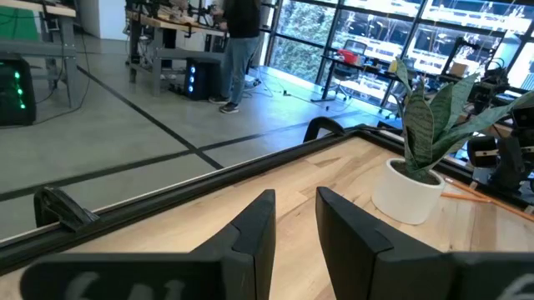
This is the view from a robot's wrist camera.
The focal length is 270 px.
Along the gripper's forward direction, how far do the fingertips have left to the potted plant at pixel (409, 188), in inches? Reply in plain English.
The axial distance from the jaws to the potted plant at pixel (409, 188) is 11.1 inches.
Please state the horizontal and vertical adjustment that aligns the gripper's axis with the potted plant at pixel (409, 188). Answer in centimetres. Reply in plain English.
The alignment correction needed for the potted plant at pixel (409, 188) in the gripper frame is 20.7 centimetres to the right and 14.1 centimetres down.
